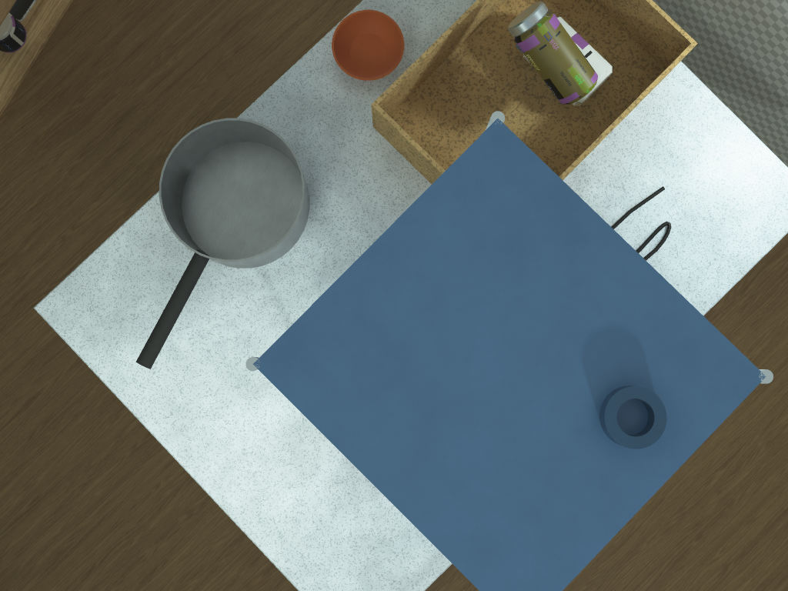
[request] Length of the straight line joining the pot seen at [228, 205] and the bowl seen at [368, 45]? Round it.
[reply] 0.3 metres.
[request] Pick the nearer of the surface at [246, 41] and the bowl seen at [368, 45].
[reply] The bowl seen at [368, 45].
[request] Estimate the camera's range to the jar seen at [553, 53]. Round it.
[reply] 1.2 metres.
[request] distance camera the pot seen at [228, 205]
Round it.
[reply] 1.4 metres.
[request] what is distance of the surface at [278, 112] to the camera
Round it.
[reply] 1.4 metres.
